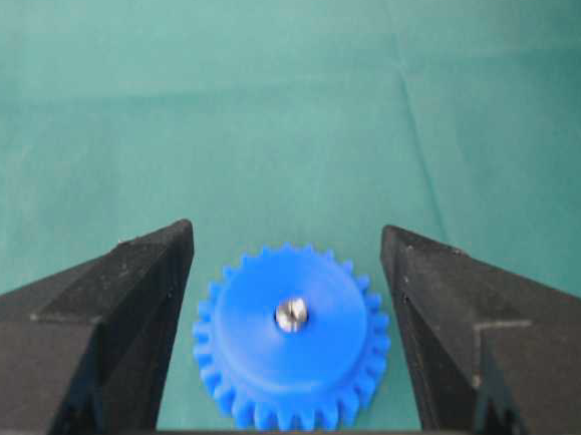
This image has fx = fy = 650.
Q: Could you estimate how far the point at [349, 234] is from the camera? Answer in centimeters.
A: approx. 32 centimeters
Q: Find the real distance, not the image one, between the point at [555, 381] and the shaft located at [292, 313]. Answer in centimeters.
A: approx. 17 centimeters
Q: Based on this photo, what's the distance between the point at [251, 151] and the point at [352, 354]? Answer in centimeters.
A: approx. 14 centimeters
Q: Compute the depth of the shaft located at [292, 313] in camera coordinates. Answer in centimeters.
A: approx. 25 centimeters
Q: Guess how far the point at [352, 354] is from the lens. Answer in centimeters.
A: approx. 24 centimeters
